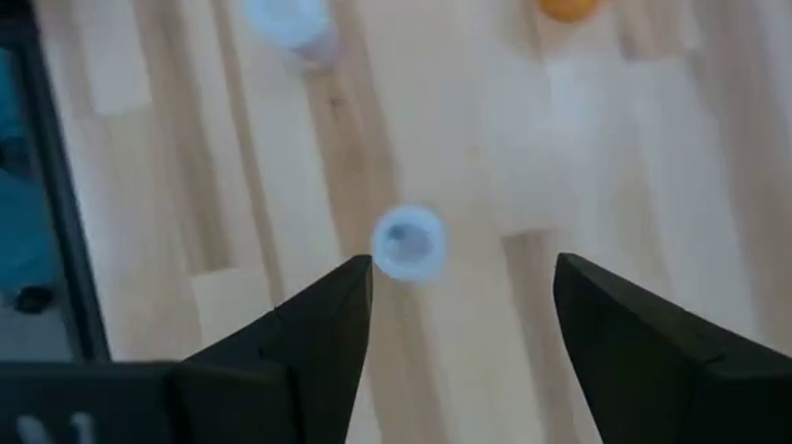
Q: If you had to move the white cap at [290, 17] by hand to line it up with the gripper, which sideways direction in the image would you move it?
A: right
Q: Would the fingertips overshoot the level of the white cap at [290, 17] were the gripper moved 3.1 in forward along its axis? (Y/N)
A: N
